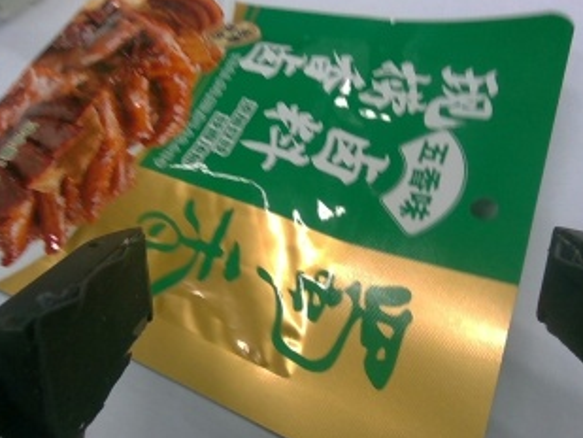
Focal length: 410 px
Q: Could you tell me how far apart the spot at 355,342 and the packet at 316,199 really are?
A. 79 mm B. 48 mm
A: B.
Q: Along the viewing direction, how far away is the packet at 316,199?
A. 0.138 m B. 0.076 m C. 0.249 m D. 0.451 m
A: A.
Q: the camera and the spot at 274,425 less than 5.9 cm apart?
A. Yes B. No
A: B.
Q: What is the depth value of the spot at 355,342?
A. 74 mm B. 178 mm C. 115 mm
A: C.
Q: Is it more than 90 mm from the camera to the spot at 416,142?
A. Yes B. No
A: A.
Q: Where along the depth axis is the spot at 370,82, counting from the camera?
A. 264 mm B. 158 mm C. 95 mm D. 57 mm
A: B.
